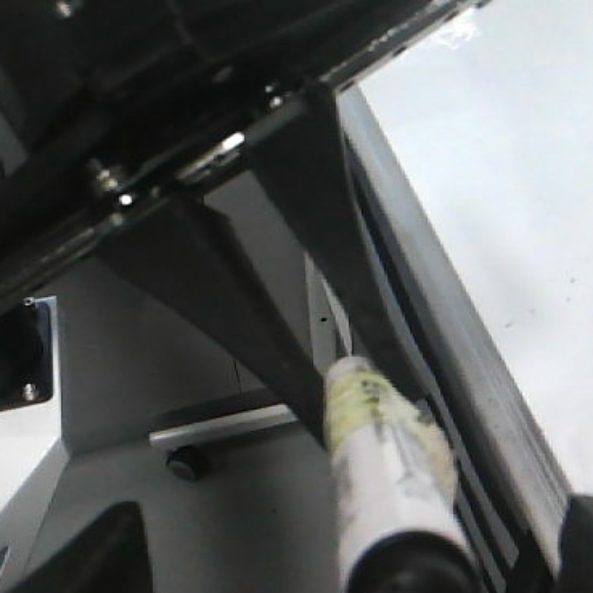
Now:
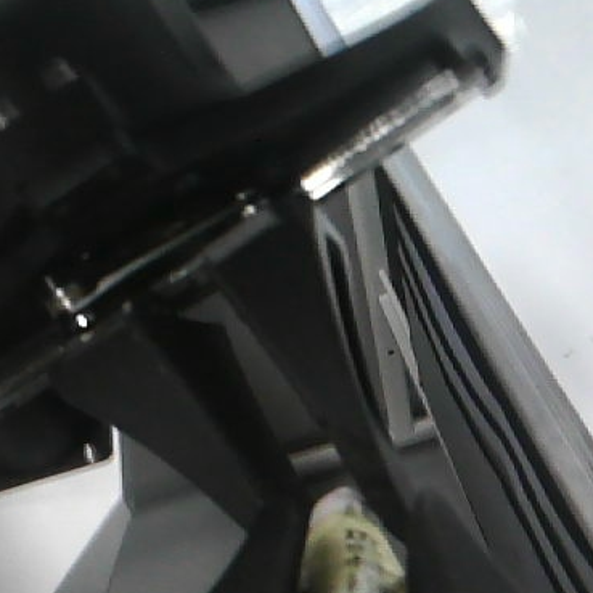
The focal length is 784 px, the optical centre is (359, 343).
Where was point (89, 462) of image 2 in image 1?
[28, 402]
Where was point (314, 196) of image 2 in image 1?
moved
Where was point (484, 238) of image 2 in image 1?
[437, 210]
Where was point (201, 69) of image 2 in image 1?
moved
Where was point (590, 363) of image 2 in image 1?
[529, 335]
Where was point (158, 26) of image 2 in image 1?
moved
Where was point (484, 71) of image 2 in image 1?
moved
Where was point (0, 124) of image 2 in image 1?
moved
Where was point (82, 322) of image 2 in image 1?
moved
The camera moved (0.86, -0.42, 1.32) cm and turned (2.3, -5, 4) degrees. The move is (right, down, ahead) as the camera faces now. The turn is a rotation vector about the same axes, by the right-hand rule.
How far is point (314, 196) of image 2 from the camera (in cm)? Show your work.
Same point in image 1: it moved, so can't triangulate
Depth by eye ≈ 15.8 cm
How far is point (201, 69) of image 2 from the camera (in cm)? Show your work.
Same point in image 1: it moved, so can't triangulate
Depth by eye ≈ 14.9 cm
